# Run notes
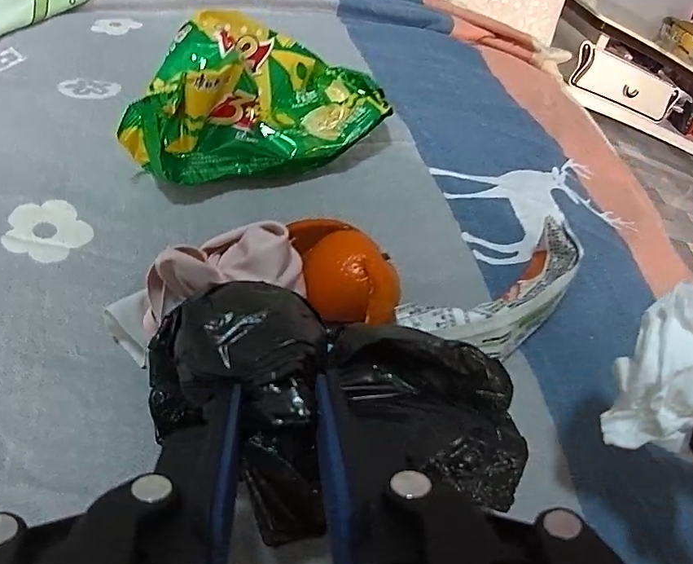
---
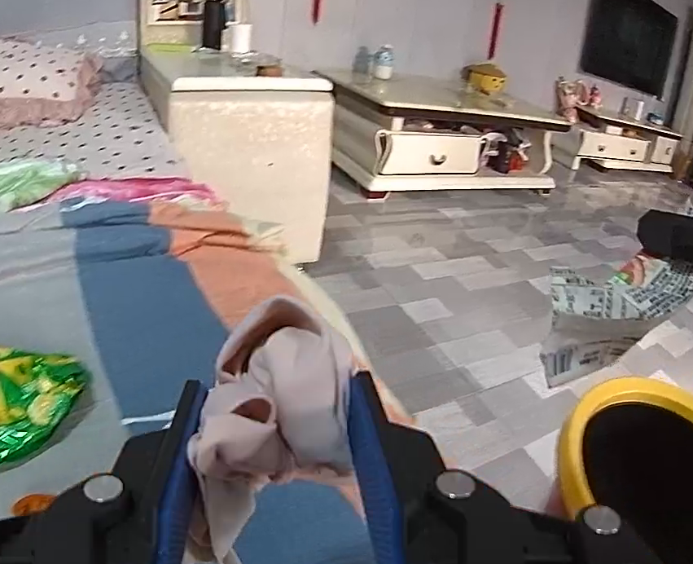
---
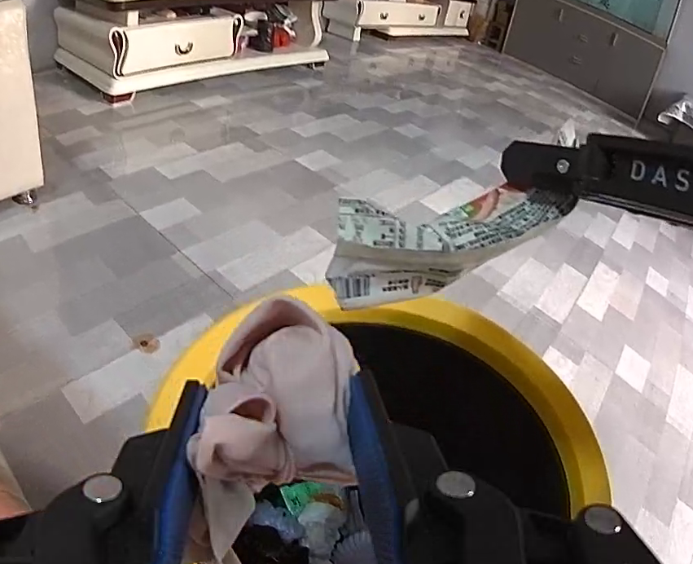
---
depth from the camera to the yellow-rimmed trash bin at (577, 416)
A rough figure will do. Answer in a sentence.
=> The yellow-rimmed trash bin at (577, 416) sits about 30 cm away.
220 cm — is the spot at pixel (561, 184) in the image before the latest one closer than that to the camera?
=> Nope.
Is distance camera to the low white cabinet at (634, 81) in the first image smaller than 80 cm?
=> Nope.
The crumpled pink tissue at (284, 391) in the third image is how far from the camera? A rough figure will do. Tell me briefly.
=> 11 cm, roughly.
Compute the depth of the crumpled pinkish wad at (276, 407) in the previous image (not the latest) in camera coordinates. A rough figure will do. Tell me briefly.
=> Somewhere near 11 cm.
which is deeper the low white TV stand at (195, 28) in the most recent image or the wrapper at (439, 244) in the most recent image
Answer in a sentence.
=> My answer is the low white TV stand.
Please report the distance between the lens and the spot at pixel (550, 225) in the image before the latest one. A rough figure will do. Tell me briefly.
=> Roughly 237 cm from the viewpoint.
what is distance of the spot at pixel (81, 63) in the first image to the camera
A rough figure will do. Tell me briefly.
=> Estimated at 33 cm.
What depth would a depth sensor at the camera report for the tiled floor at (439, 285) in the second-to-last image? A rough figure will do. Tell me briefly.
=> Around 168 cm.
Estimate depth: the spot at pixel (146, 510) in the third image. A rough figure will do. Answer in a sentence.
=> Its depth is about 7 cm.
